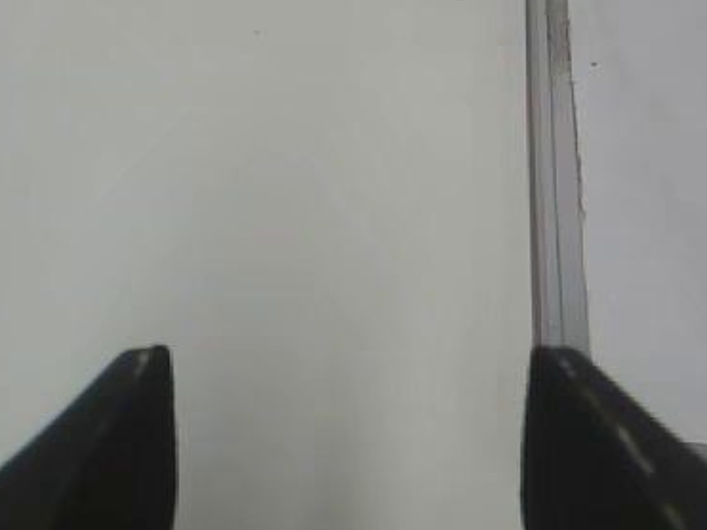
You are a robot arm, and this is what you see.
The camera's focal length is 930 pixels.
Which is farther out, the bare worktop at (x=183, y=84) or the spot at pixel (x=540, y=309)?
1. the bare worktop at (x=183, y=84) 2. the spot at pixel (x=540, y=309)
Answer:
1. the bare worktop at (x=183, y=84)
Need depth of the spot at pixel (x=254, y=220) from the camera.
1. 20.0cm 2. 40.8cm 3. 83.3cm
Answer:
2. 40.8cm
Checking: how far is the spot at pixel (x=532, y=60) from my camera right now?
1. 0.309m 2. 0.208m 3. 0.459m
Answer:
3. 0.459m
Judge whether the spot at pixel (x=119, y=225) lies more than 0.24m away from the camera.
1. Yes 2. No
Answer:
1. Yes
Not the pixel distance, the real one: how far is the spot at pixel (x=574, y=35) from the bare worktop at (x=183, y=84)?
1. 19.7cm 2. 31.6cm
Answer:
1. 19.7cm
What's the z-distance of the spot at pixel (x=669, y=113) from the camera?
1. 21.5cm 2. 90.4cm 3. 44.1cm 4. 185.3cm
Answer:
3. 44.1cm
